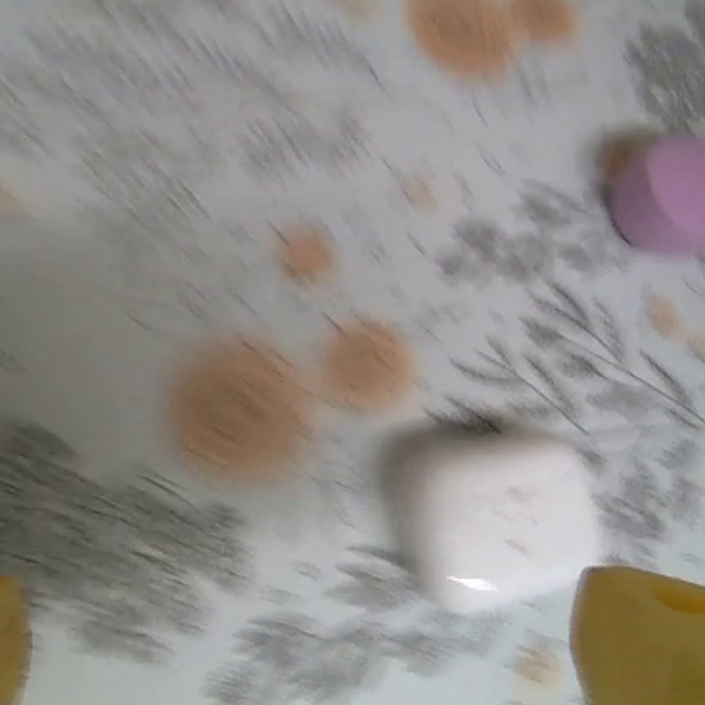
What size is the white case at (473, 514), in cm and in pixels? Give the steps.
Physical size: about 5.8 cm
Endpoints: (393, 535), (590, 486)
Size in pixels = sqrt((590 - 393)^2 + (535 - 486)^2) = 203 px
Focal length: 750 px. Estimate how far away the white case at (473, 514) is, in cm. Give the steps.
Distance = focal length * physical size / size in pixels = 750 * 5.8 / 203 = 21.4 cm
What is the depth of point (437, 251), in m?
0.244
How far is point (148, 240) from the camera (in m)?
0.214
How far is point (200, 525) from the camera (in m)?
0.194
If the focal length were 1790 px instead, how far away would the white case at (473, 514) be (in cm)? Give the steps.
Distance = focal length * physical size / size in pixels = 1790 * 5.8 / 203 = 51.1 cm
